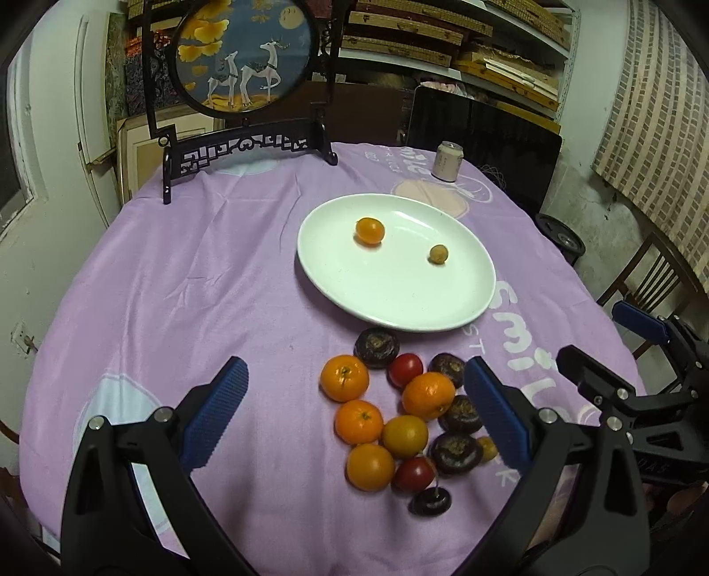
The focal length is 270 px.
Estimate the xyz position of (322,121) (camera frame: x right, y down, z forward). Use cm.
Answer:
(-7.5, -37.4, 55.4)

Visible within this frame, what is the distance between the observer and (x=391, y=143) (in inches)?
47.58

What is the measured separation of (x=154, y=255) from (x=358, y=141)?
1122 millimetres

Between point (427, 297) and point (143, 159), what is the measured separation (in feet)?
4.78

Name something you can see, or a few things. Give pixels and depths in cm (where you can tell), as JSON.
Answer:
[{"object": "black stand", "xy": [242, 58]}, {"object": "drink can", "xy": [449, 161], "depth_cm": 56.5}, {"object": "white plate", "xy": [465, 284], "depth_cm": 33.8}]

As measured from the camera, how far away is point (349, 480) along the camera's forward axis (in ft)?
0.56

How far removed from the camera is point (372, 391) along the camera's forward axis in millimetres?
231

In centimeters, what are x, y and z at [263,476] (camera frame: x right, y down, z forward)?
(-7.0, 15.1, 16.1)

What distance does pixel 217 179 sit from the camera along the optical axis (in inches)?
19.06

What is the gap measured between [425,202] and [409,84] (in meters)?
1.01

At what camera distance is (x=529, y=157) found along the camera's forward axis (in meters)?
1.19

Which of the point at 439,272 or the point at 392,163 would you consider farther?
the point at 392,163

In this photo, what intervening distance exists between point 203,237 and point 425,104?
44.87 inches

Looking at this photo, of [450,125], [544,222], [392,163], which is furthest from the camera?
[544,222]

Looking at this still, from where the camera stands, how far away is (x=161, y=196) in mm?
428

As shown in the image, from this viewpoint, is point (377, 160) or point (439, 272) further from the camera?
point (377, 160)

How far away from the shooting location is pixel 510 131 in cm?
109.8

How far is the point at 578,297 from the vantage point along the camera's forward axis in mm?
354
